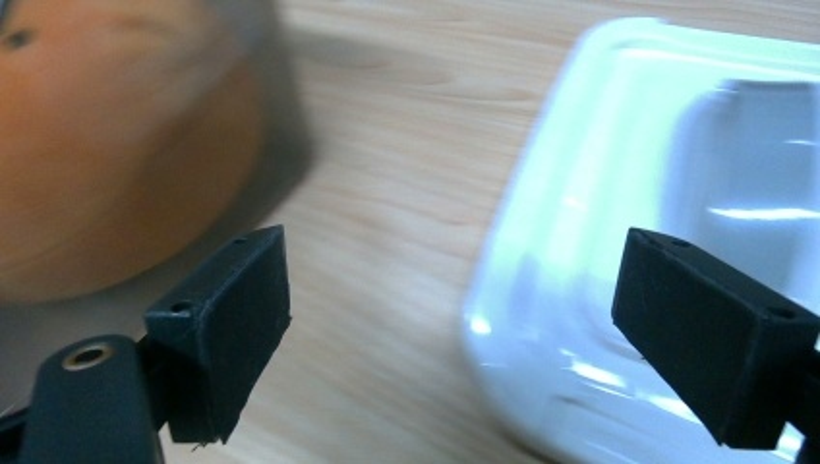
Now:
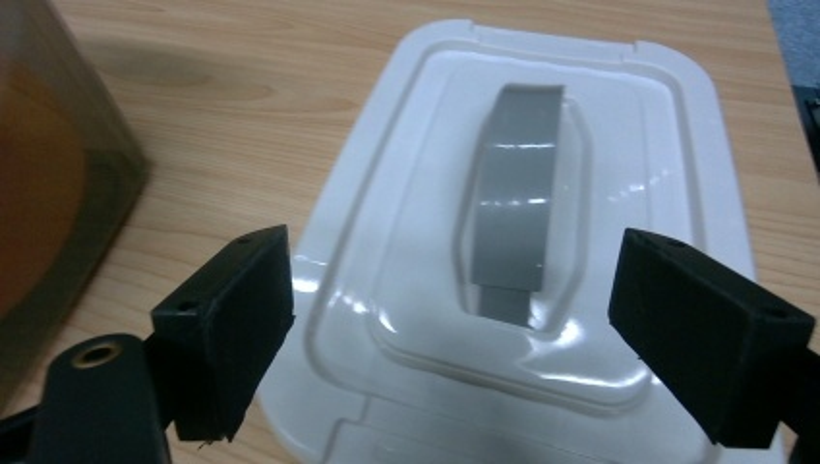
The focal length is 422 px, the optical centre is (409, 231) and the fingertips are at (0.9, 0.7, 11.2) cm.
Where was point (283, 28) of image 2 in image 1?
[454, 20]
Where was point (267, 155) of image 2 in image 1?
[448, 137]
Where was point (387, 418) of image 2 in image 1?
[602, 401]
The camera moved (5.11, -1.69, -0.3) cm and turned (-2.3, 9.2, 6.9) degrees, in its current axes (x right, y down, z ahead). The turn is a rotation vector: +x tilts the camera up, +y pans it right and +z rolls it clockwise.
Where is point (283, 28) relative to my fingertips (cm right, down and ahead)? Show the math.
Same point in image 1: (454, 20)
Lens distortion: small
With the camera's turn undone = (454, 20) rotated by (2.3, -9.2, -6.9) degrees = (359, -2)
Disparity in x = 359 − 283 = 76 px
Pixels from centre = 359 − 409 = -50 px
Depth = (focal length × move right − pixels from centre × move ahead) / disparity = (422 × 5.11 − (-50) × (-0.3)) / 76 = (2156.42 − 15) / 76 = 2141.42 / 76 = 28.2 cm
Right of the camera ≈ -8.5 cm
Down from the camera ≈ -13.7 cm
From the fingertips = (right, down, depth) − fingertips = (-8.5, -13.7, 28.2) − (0.9, 0.7, 11.2) = (-9.4, -14.4, 17.0) cm
Between the fingers? no
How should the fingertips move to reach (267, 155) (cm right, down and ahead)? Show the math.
Same point in image 1: (448, 137)
Lens distortion: small
With the camera's turn undone = (448, 137) rotated by (2.3, -9.2, -6.9) degrees = (368, 119)
Disparity in x = 368 − 267 = 101 px
Pixels from centre = 368 − 409 = -41 px
Depth = (focal length × move right − pixels from centre × move ahead) / disparity = (422 × 5.11 − (-41) × (-0.3)) / 101 = (2156.42 − 12.3) / 101 = 2144.12 / 101 = 21.2 cm
Right of the camera = (x − centre x) × depth / focal length = (267 − 409) × 21.2 / 422 = -7.1 cm
Down from the camera = (y − centre y) × depth / focal length = (155 − 231) × 21.2 / 422 = -3.8 cm
From the fingertips = (right, down, depth) − fingertips = (-7.1, -3.8, 21.2) − (0.9, 0.7, 11.2) = (-8.0, -4.5, 10.0) cm
Between the fingers? no
